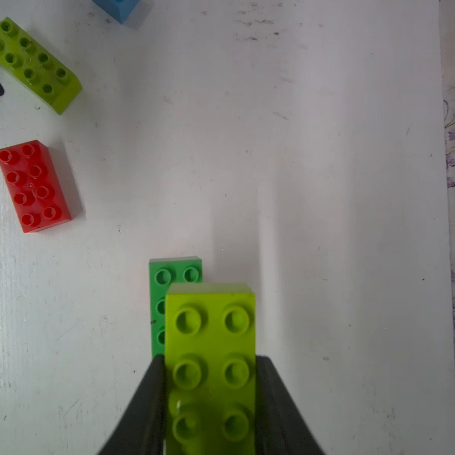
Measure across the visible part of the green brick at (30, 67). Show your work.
True size ≈ 3.1 cm
Edge pixels: (19, 80), (46, 49)
Size in the image = √((46 - 19)² + (80 - 49)²) = 41 px
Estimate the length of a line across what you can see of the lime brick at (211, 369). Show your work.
True size ≈ 3.0 cm
Edge pixels: (165, 369), (254, 369)
Size in the image = 254 - 165 = 89 px
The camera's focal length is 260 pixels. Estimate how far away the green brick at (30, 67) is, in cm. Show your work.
Distance = focal length · true size / size in the image = 260 · 3.1 / 41 = 19.7 cm
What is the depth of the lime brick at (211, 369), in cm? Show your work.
Distance = focal length · true size / size in the image = 260 · 3.0 / 89 = 8.8 cm
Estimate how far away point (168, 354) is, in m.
0.086
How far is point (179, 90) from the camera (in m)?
0.251
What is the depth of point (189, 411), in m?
0.082
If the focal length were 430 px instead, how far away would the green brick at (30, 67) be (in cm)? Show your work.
Distance = focal length · true size / size in the image = 430 · 3.1 / 41 = 32.5 cm
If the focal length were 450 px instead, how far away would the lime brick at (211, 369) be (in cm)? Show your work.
Distance = focal length · true size / size in the image = 450 · 3.0 / 89 = 15.2 cm
